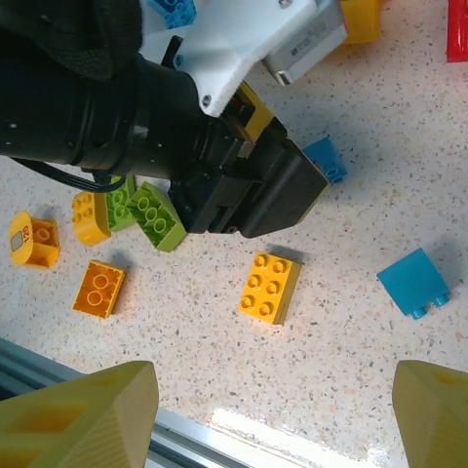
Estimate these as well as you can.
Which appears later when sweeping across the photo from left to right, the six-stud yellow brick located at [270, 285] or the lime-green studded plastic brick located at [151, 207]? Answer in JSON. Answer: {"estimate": "the six-stud yellow brick"}
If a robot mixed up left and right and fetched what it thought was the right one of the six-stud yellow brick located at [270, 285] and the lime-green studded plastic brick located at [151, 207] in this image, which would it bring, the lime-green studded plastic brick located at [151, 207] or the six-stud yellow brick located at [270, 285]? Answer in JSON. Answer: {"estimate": "the lime-green studded plastic brick"}
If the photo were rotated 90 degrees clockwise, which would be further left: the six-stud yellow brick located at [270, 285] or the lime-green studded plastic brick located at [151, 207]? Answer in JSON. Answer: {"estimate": "the six-stud yellow brick"}
